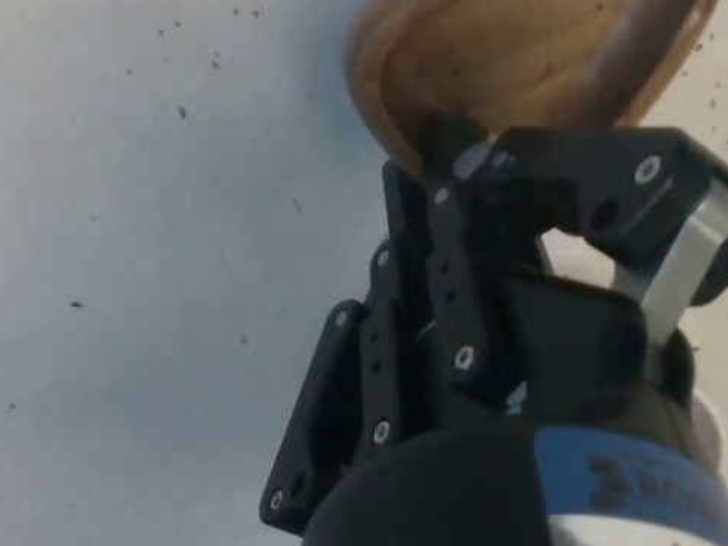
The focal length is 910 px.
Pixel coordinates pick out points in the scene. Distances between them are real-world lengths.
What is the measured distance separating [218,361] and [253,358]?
0.048 ft

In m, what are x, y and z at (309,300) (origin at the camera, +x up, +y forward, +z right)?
(-0.010, 0.353, -0.021)

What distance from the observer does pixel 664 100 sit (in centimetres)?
29.3

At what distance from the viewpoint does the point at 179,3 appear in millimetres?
278

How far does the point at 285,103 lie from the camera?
0.978 ft

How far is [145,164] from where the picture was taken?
1.034 ft

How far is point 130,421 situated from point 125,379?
2.7 cm

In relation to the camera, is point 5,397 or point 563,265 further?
point 5,397

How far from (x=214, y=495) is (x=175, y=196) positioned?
176mm

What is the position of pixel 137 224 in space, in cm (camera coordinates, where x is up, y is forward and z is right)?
(1.8, 33.2, -8.3)

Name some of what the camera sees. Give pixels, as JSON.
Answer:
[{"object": "cup", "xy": [545, 27]}]

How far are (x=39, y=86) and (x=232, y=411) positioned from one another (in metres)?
0.164

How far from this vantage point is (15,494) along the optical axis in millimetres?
441

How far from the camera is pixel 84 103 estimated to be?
30.0 centimetres

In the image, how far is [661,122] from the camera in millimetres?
300

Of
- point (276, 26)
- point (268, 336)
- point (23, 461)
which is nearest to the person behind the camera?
point (276, 26)

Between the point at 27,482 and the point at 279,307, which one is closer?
the point at 279,307

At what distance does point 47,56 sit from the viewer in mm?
290
